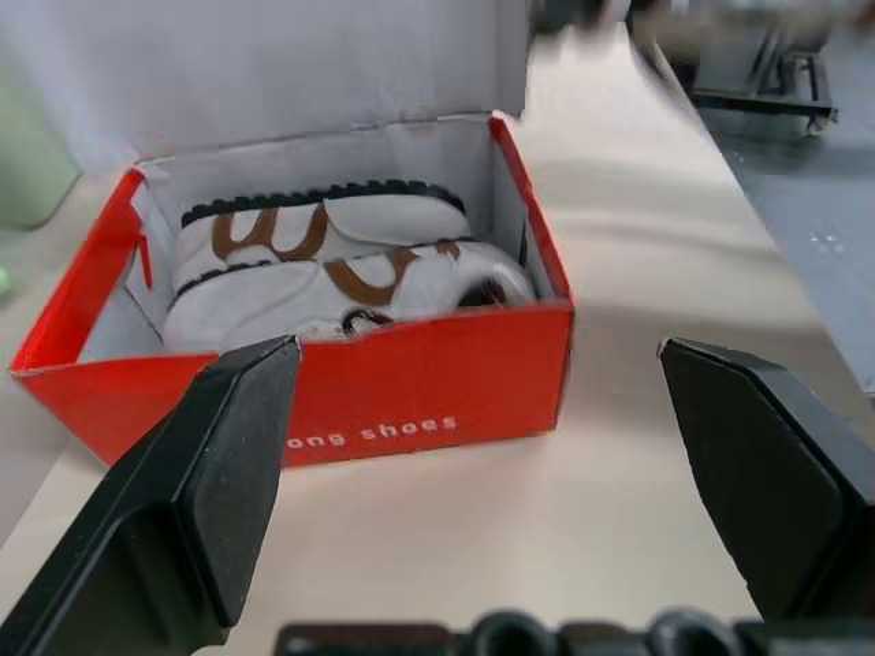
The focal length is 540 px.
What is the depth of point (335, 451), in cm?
23.8
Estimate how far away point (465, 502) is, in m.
0.223
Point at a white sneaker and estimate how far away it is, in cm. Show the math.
Pixel: (338, 299)
Opposite edges: (168, 319), (524, 272)
Size in pixels = √((524 - 168)² + (319 - 272)²) = 359 px
Real size ≈ 16.3 cm
Depth = focal length × real size / size in pixels = 540 × 16.3 / 359 = 24.5 cm
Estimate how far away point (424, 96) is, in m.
0.272
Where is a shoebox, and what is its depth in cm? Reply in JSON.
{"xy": [223, 99], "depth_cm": 26.7}
